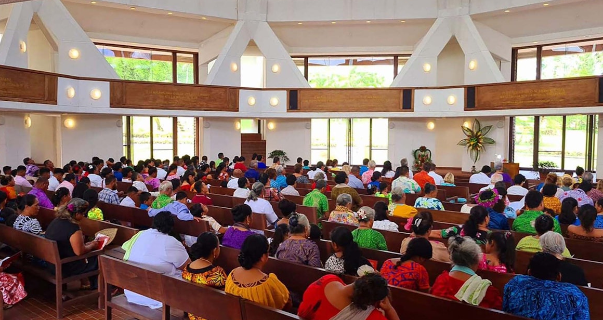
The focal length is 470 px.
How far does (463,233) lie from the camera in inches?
182

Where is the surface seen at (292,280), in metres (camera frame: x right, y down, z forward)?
(-0.08, 1.00, 3.93)

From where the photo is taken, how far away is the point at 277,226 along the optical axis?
470cm

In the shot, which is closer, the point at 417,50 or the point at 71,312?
the point at 71,312

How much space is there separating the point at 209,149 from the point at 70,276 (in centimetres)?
1225

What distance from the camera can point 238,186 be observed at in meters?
8.65

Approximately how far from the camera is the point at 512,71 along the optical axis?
57.9 feet

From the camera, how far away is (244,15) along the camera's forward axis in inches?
666

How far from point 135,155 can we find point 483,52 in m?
13.3

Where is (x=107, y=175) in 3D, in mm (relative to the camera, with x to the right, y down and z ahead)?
(-3120, 256, 7661)

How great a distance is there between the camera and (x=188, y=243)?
20.0 feet

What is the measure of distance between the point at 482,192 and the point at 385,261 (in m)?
2.78

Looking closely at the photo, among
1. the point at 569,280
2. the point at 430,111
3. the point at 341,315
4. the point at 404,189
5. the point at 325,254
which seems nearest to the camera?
the point at 341,315

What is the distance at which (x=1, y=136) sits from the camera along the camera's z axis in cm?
1245

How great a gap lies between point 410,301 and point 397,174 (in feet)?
19.9

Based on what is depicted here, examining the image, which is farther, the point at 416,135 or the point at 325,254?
the point at 416,135

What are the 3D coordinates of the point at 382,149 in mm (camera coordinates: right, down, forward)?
(3279, -408, 19050)

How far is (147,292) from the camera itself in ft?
12.5

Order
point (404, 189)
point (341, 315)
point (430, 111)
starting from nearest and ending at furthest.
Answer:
point (341, 315)
point (404, 189)
point (430, 111)

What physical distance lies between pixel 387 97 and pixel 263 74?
22.6ft

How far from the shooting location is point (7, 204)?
273 inches

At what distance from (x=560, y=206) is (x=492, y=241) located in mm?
3317

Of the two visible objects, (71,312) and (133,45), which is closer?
(71,312)
